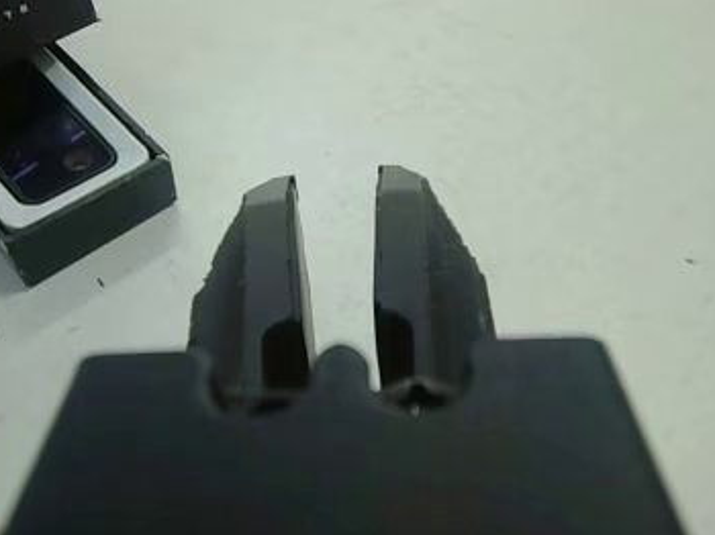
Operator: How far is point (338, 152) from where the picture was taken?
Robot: Close to 21.7 cm.
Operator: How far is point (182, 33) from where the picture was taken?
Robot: Somewhere near 24.1 cm.
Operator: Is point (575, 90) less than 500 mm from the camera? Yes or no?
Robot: yes
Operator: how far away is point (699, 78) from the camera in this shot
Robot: It's 27.1 cm away.
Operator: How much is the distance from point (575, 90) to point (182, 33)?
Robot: The distance is about 16.7 cm.
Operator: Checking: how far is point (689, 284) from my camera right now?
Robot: The depth is 20.7 cm.
